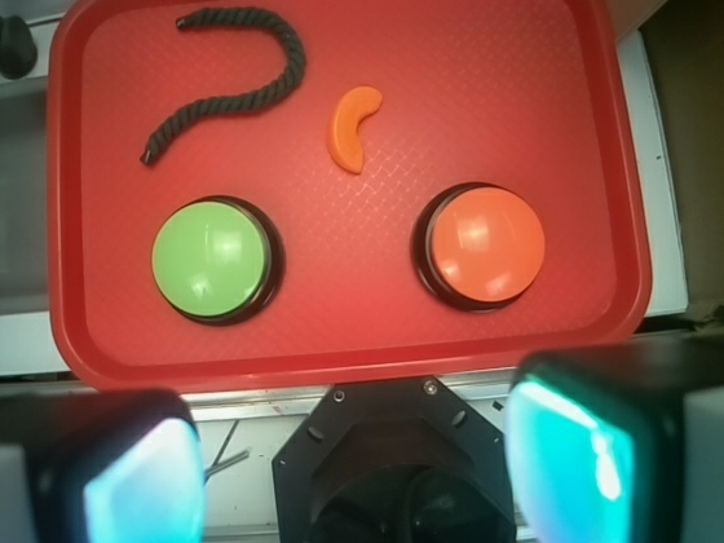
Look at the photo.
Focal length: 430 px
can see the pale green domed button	yes
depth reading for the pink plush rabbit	not found
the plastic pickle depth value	no plastic pickle visible
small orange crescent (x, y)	(351, 128)
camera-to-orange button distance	25.3 centimetres
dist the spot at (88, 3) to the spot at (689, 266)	47.3 centimetres
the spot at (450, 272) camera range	25.5 centimetres
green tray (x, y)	no green tray in view
